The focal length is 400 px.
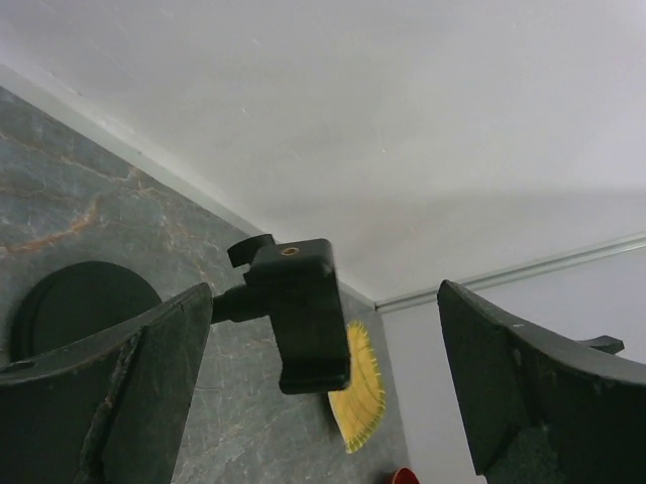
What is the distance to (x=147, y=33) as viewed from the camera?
28.7 centimetres

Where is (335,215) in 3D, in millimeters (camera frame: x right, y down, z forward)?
(10, -41, 575)

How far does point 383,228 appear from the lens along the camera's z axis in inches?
25.04

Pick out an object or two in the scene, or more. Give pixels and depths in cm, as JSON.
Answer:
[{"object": "cradle", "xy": [303, 313], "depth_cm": 18.4}]

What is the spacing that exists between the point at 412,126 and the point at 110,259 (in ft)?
1.04

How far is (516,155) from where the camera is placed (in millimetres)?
503

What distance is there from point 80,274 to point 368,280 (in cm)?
64.1

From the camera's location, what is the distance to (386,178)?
20.03 inches

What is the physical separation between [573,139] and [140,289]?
0.51 meters

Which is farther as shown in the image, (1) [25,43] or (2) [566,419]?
(1) [25,43]

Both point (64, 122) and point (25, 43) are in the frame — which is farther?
point (64, 122)

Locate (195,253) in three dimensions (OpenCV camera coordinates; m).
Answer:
(-0.136, 0.010, 0.402)

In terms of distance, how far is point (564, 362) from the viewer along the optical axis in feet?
0.25

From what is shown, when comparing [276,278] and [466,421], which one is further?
[276,278]

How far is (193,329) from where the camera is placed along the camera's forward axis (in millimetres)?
129

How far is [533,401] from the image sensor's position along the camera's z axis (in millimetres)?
80

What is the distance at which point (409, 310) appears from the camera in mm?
985

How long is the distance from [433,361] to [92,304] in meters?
0.80
